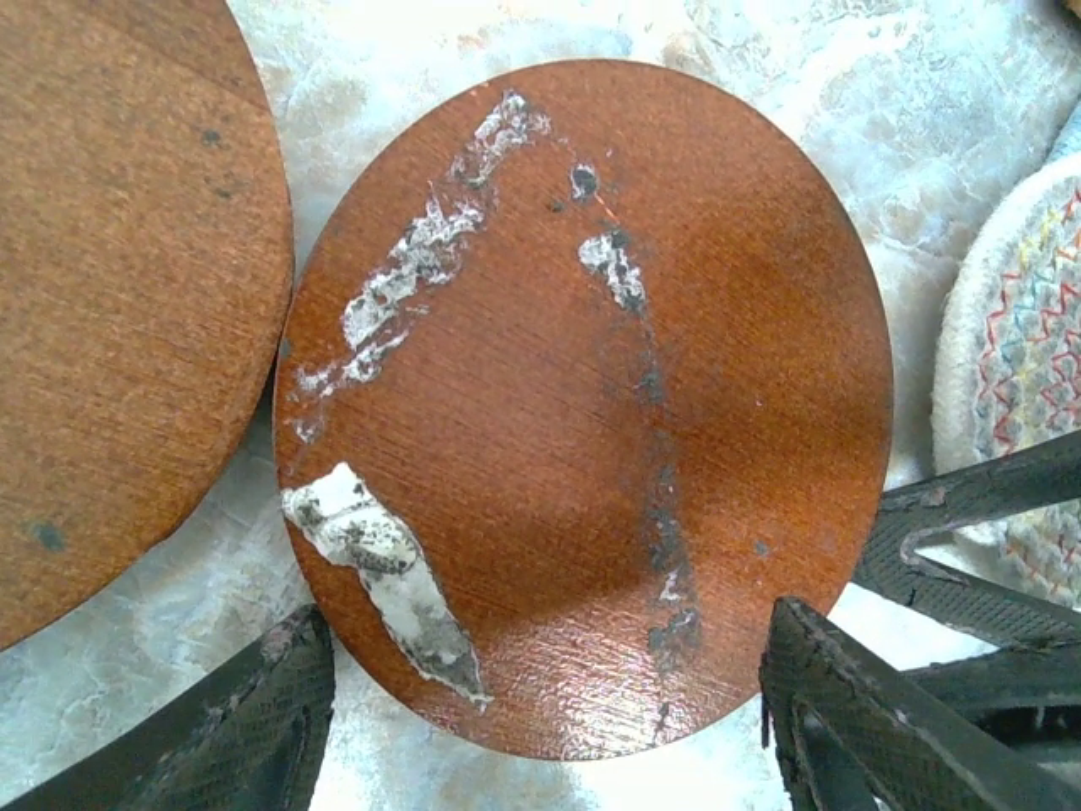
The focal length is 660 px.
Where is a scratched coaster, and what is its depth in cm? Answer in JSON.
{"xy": [580, 429], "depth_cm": 9.9}
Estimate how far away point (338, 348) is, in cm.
8.6
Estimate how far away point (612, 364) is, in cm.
10.0
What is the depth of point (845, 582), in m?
0.122
